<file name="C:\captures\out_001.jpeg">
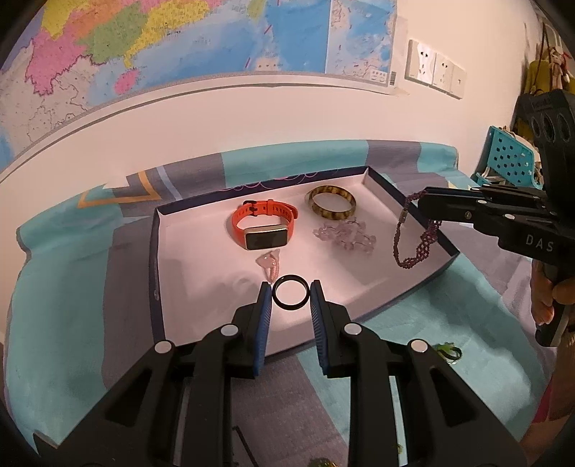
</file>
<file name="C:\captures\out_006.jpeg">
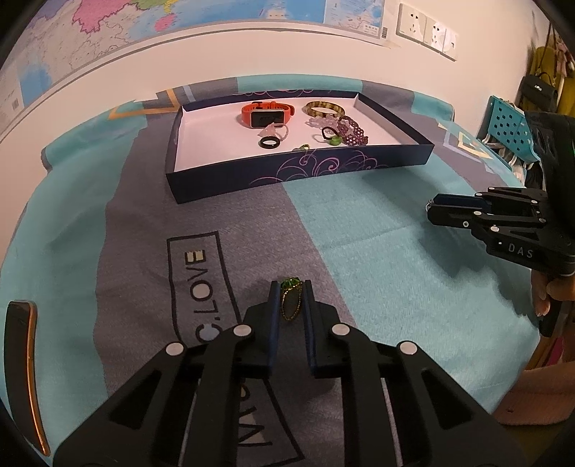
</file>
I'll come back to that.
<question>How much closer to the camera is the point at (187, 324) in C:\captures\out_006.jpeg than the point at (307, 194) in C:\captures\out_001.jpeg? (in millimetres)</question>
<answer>173</answer>
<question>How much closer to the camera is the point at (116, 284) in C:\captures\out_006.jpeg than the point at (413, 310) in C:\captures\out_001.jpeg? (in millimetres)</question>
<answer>61</answer>
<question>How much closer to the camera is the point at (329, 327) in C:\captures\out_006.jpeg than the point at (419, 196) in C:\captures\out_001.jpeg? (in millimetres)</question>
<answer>59</answer>
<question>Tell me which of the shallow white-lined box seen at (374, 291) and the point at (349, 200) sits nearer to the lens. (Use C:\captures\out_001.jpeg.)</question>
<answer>shallow white-lined box seen at (374, 291)</answer>
